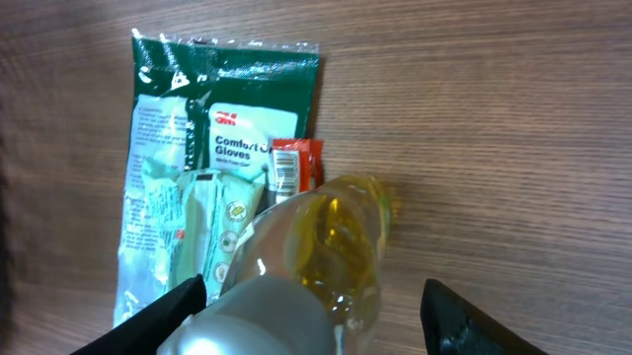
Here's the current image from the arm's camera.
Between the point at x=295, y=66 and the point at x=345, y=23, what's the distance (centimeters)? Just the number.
4.1

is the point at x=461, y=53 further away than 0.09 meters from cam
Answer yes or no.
yes

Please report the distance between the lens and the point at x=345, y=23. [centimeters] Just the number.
20.2

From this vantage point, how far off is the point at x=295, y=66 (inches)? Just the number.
8.1

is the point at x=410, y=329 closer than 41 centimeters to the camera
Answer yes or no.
yes

